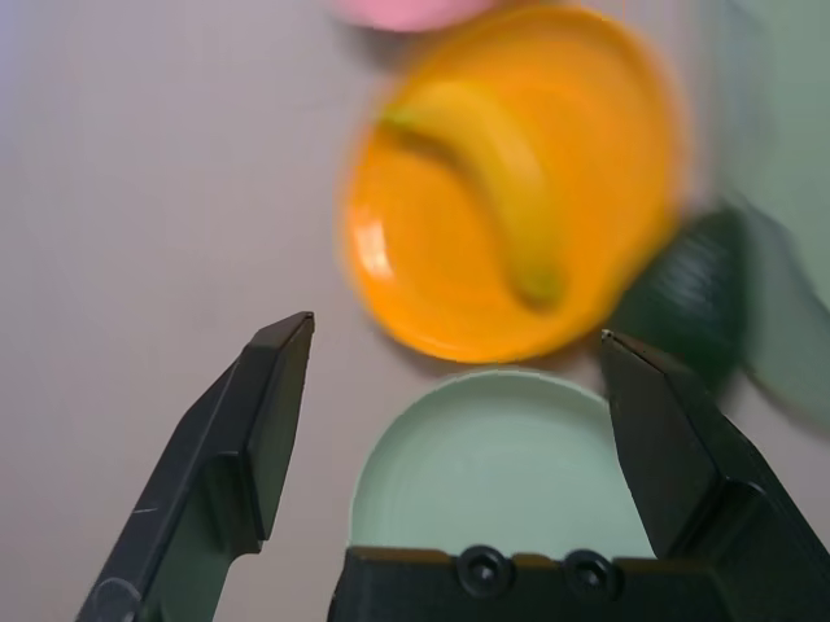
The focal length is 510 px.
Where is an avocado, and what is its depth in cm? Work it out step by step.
Position in the image: (687, 297)
Opposite edges: (655, 258), (745, 313)
Apparent span = sqrt((745 - 655)^2 + (313 - 258)^2) = 105 px
Real span: about 4.3 cm
Depth = focal length * real span / apparent span = 510 * 4.3 / 105 = 20.9 cm
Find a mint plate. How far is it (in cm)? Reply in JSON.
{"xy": [494, 454], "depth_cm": 26.3}
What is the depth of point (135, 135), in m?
0.589
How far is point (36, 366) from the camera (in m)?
0.648
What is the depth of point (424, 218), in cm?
31.9
